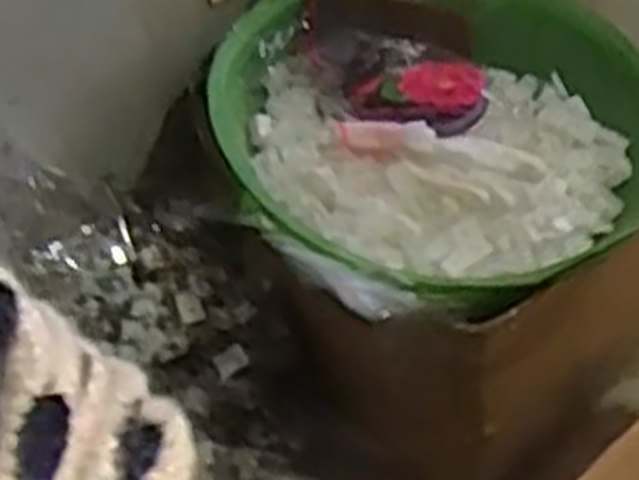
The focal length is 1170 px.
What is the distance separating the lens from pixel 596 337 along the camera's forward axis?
96.5 centimetres

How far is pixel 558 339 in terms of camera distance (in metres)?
0.907

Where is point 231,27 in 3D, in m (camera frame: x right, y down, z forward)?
(-0.076, -0.185, 1.018)

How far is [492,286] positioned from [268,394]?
306 millimetres

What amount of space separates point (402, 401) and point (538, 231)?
0.236 m

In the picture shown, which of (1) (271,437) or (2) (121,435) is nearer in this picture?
(2) (121,435)

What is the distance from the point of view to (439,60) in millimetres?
1025

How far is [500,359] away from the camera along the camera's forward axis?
0.879 m

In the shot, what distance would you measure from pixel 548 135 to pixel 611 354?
0.202m

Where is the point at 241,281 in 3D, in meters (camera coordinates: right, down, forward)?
(-0.069, 0.036, 1.034)

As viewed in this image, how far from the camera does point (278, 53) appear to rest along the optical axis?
102.3 cm

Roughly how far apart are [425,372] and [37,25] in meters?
0.445

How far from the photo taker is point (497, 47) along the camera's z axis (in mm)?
1072

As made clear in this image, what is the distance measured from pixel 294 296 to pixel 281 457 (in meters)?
0.159

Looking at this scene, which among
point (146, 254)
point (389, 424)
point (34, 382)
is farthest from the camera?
point (389, 424)

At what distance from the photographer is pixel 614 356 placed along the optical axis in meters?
1.032

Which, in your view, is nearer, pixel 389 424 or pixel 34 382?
pixel 34 382

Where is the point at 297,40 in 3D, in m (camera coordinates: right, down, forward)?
(-0.019, -0.175, 1.027)

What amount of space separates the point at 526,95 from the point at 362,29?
6.40 inches

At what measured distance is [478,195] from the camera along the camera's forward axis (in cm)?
92.0

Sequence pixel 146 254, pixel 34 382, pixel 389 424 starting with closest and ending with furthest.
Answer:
pixel 34 382 < pixel 146 254 < pixel 389 424

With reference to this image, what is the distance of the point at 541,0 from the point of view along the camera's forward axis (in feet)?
3.433
